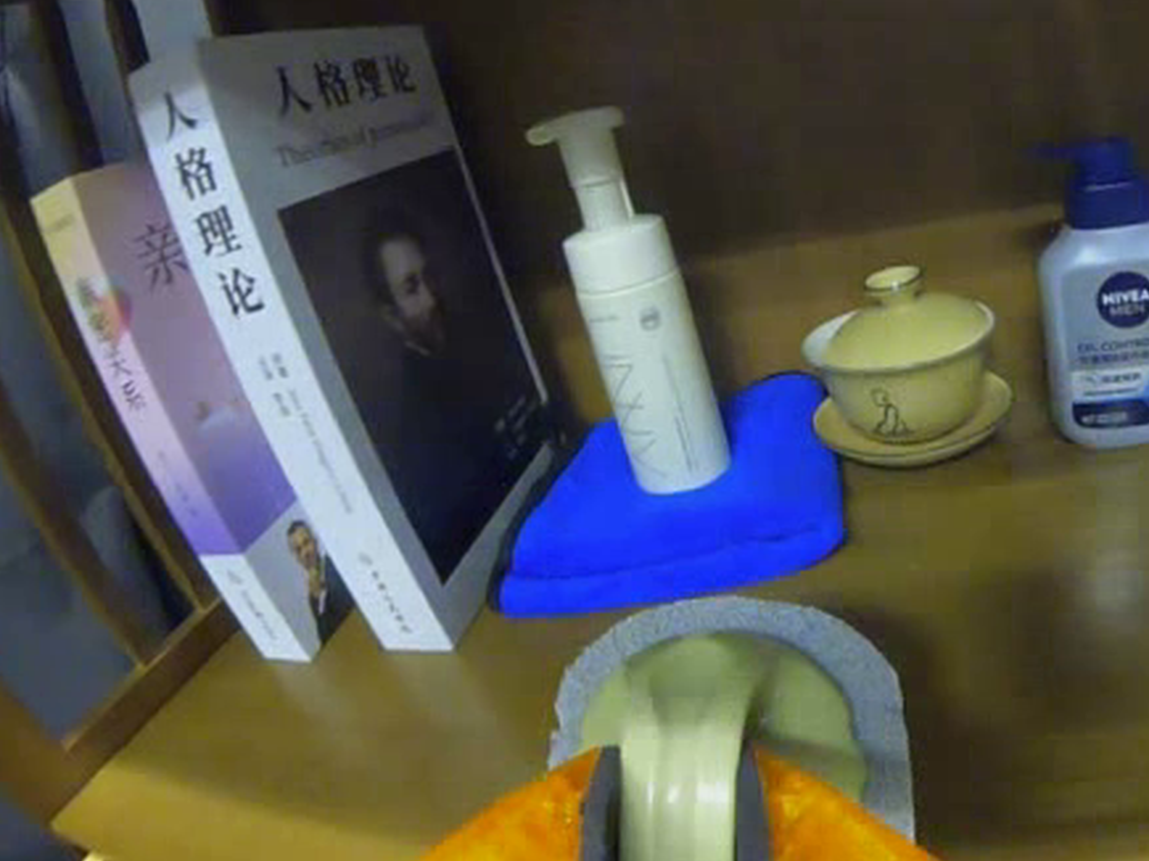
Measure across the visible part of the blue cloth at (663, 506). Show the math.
Physical size ≈ 13.2 cm
Edge pixels: (513, 549), (836, 458)
Apparent size = √((836 - 513)² + (549 - 458)²) = 336 px
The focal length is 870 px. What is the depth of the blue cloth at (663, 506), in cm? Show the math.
Depth = focal length · physical size / apparent size = 870 · 13.2 / 336 = 34.2 cm
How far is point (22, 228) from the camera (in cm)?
27.2
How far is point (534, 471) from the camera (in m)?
0.40
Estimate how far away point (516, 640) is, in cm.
31.0
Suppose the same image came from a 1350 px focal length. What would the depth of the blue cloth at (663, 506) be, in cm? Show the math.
Depth = focal length · physical size / apparent size = 1350 · 13.2 / 336 = 53.0 cm
